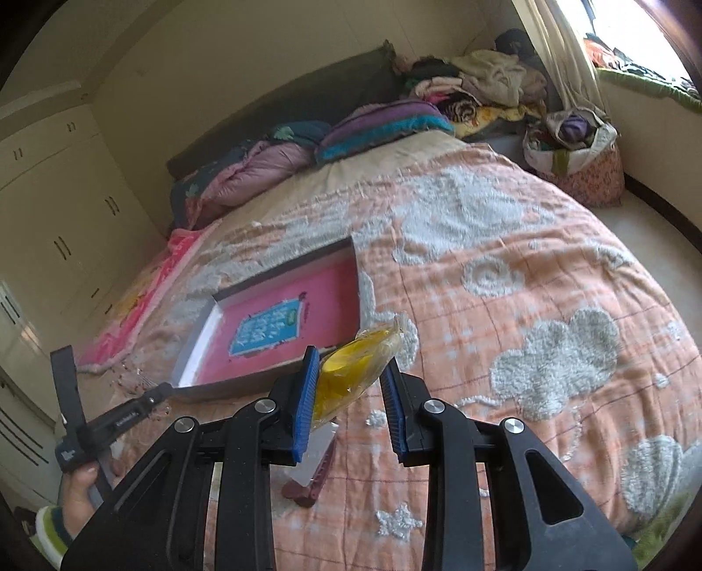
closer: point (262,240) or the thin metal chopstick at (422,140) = no thin metal chopstick in view
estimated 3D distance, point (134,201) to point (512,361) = 339.9 centimetres
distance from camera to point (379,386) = 24.3 centimetres
